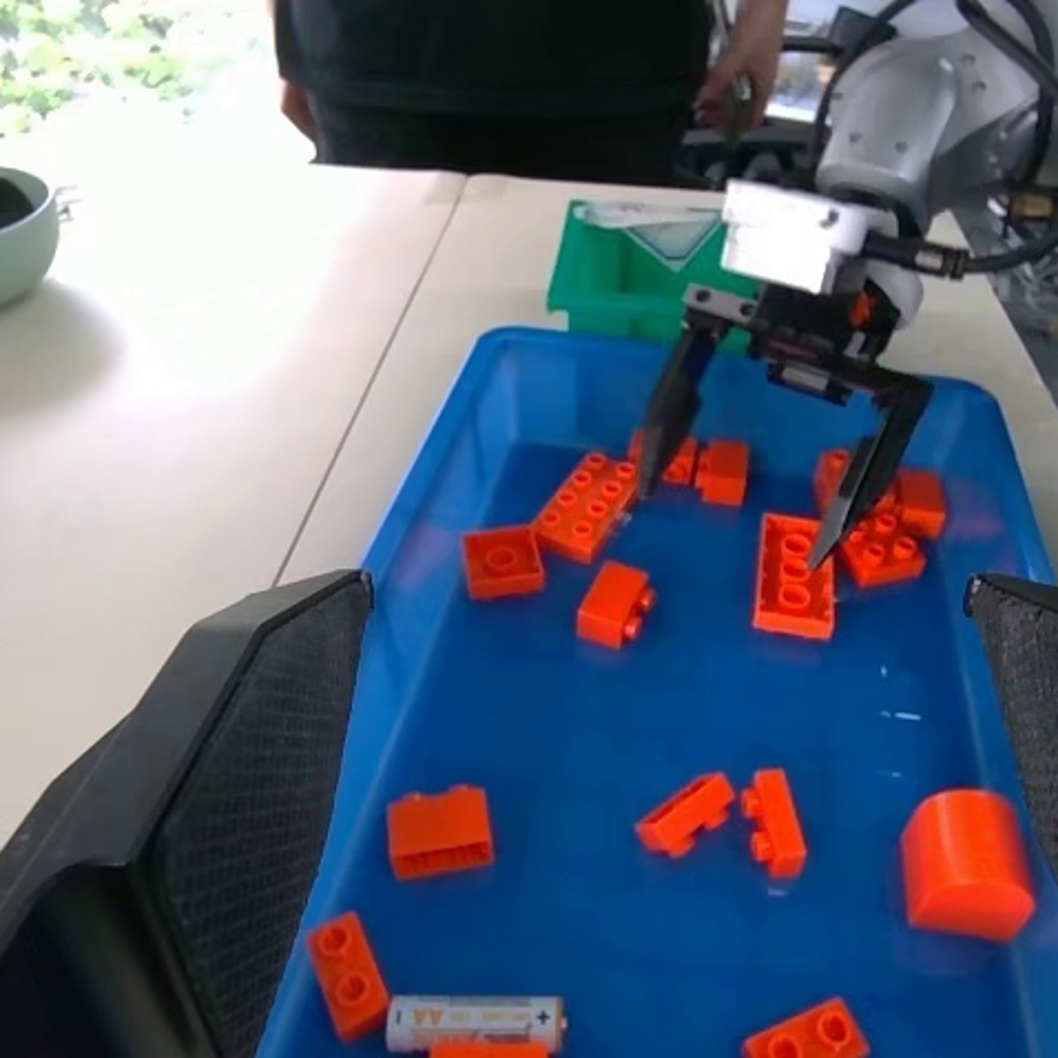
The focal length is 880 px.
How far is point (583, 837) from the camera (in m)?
0.270
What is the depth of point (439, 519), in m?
0.322
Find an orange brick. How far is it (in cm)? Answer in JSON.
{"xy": [441, 835], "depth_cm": 25.5}
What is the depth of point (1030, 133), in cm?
31.2
